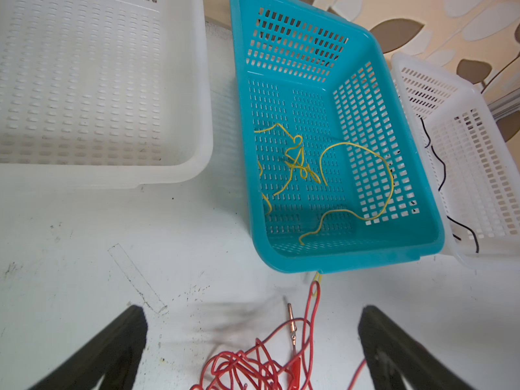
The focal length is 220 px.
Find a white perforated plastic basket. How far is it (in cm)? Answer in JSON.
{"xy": [485, 198], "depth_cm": 42.5}
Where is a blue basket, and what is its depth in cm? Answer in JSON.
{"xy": [313, 76], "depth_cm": 41.3}
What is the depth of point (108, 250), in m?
0.235
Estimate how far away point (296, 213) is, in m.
0.329
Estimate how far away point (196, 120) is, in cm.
20.2
